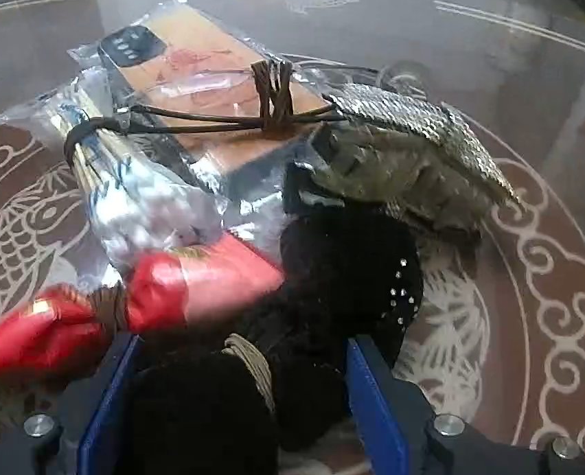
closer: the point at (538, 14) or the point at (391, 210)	The point at (391, 210).
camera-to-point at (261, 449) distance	10 centimetres.
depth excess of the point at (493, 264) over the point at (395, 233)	3 centimetres.
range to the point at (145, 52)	21 centimetres.
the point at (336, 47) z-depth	26 centimetres.
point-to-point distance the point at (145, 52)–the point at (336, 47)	12 centimetres.
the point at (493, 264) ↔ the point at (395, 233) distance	6 centimetres.
